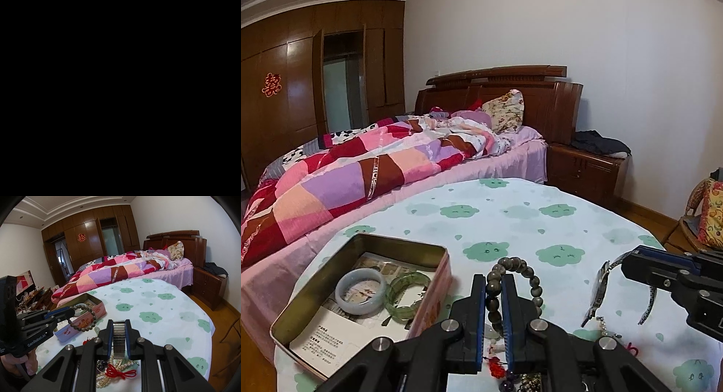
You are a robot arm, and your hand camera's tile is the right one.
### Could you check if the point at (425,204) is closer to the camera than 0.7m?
yes

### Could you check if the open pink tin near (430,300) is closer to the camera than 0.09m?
no

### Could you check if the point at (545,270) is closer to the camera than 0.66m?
yes

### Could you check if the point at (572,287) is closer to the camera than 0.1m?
no

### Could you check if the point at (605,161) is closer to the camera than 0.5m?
no

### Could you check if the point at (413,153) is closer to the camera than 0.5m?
no

